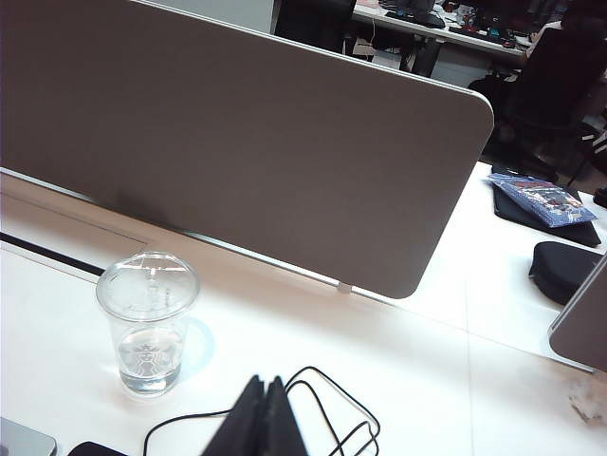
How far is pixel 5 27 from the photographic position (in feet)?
1.92

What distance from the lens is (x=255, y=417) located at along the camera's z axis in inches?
3.39

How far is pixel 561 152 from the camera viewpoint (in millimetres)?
2792

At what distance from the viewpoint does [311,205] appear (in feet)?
1.98

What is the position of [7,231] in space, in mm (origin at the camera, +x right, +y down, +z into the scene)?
(-457, 7, 655)

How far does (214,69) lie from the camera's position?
53.1cm

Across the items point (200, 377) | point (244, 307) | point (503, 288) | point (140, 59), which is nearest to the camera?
point (200, 377)

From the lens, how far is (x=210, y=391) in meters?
0.51

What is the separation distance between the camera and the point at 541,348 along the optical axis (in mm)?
670

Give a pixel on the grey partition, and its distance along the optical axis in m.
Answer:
(236, 142), 0.581 m

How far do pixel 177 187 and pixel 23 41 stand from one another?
28.1 centimetres

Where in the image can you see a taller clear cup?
(149, 319)

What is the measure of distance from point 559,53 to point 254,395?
2.98m

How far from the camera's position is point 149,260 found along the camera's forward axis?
0.45 metres

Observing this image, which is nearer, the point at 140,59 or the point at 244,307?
the point at 140,59

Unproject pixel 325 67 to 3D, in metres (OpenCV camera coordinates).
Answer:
(0.019, -0.181, 0.493)

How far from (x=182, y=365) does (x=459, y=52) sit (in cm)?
326.7

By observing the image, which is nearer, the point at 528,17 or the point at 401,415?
the point at 401,415

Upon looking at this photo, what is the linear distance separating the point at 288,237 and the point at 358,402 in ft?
0.82

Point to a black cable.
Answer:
(353,398)
